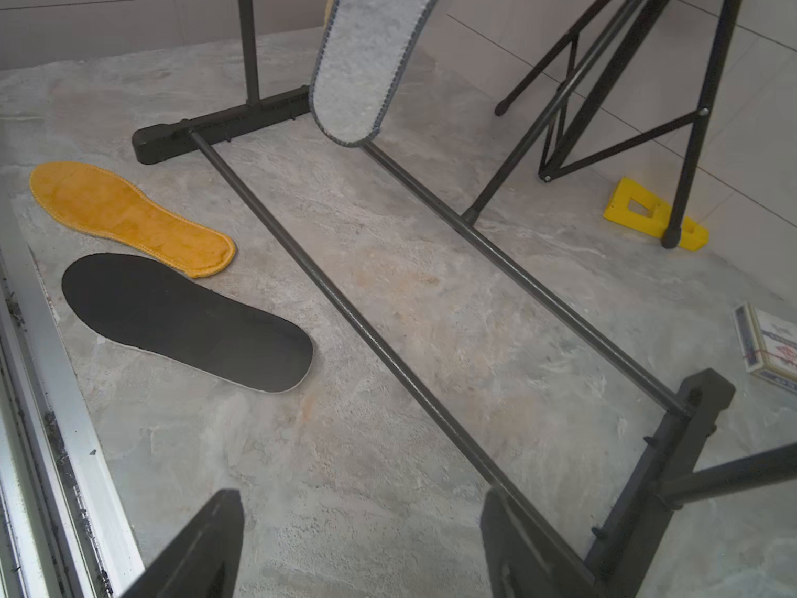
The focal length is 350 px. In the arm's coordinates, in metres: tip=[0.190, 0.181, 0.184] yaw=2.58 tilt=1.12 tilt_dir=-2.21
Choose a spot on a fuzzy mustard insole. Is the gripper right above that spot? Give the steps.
Fuzzy mustard insole: pixel (85, 195)
Going straight down, the gripper lands at: (320, 554)
Error right in the picture ≈ -0.272 m
Error up in the picture ≈ 0.294 m
Picture right, in the arm's axes = (cos(yaw), sin(yaw)) = (cos(2.58), sin(2.58)) = (-0.846, 0.533)
Picture up, in the arm's axes = (-sin(yaw), cos(yaw)) = (-0.533, -0.846)
Move = error right × picture right + error up × picture up = -0.272 × (-0.846, 0.533) + 0.294 × (-0.533, -0.846) = (0.073, -0.394) m
New position = tip + move = (0.190, 0.181) + (0.073, -0.394) = (0.263, -0.213) m
Length of the move = √(0.073² + (-0.394)²) = 0.401 m
Lined up (within 0.02 m)? 0.401 ≥ 0.02, so no
